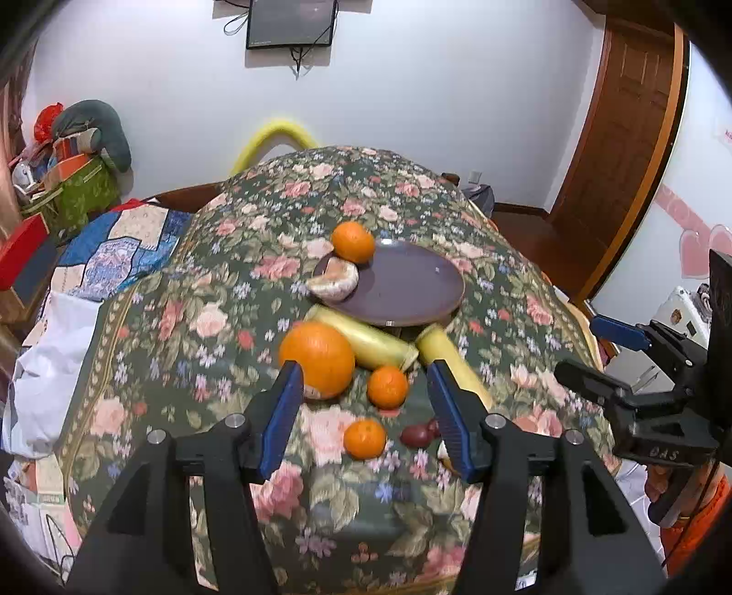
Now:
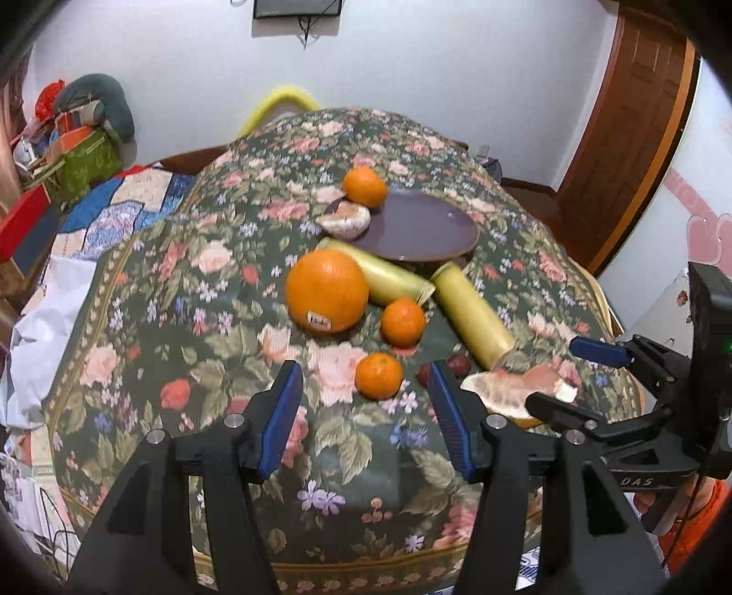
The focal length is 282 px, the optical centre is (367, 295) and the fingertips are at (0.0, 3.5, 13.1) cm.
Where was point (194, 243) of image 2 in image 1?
[190, 305]
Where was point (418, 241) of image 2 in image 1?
[404, 300]
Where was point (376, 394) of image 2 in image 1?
[363, 454]
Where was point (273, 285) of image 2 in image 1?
[267, 350]
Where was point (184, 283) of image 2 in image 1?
[183, 346]
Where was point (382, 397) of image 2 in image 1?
[368, 456]
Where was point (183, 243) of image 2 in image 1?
[180, 302]
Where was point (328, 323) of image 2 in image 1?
[318, 393]
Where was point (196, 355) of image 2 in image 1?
[200, 420]
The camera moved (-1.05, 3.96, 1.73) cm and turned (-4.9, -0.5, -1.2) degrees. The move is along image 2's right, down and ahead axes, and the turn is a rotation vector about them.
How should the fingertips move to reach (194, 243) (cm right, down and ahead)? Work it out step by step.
Same point in image 1: (190, 305)
Lens distortion: too large to triangulate
Depth ~ 25.8 cm
Right of the camera ~ -18.5 cm
Down from the camera ~ -5.6 cm
Offset = (right, down, depth) - fingertips = (-18.5, -5.6, 25.8) - (0.0, 3.5, 13.1) = (-18.5, -9.1, 12.7) cm
Between the fingers? no
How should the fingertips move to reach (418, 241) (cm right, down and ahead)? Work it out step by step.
Same point in image 1: (404, 300)
Lens distortion: small
Corrected for the turn = (404, 300) rotated by (4.9, 0.5, 1.2) degrees = (407, 277)
Shift in y = 277 - 241 = 36 px
Pixels from centre = 277 - 295 = -18 px
Depth = (focal length * move down - pixels from centre * move ahead) / shift = (282 * 3.96 - (-18) * 1.73) / 36 = (1116.72 - (-31.14)) / 36 = 1147.86 / 36 = 31.9 cm
Right of the camera ~ 6.0 cm
Down from the camera ~ -6.2 cm
Offset = (right, down, depth) - fingertips = (6.0, -6.2, 31.9) - (0.0, 3.5, 13.1) = (6.0, -9.7, 18.8) cm
Between the fingers? no
